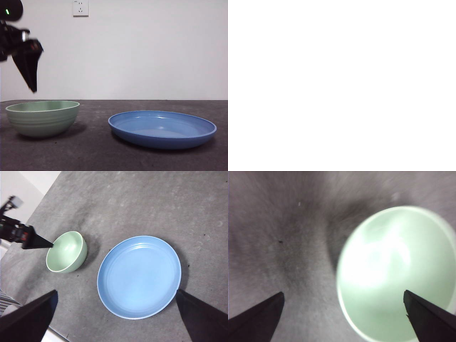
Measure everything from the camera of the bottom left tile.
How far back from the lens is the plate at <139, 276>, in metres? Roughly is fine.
0.38 m
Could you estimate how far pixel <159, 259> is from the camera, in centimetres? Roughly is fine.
38 cm
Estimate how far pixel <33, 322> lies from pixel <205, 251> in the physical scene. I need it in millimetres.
343 mm
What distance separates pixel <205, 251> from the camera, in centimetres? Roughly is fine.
34 cm
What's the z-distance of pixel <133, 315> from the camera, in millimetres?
328 mm
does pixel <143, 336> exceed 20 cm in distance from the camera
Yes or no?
Yes
